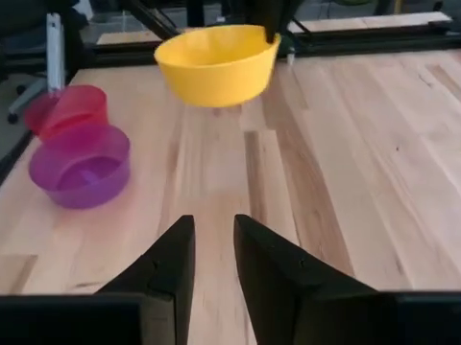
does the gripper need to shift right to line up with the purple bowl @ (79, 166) No.
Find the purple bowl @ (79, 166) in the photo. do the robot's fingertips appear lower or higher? Lower.
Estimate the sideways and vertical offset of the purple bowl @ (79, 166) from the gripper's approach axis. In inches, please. 6.2 inches left and 3.2 inches down.
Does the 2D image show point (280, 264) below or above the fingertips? Below.
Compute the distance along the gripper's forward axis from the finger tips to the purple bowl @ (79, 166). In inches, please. 11.8 inches.
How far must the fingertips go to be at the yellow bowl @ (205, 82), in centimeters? 18.6 centimeters.
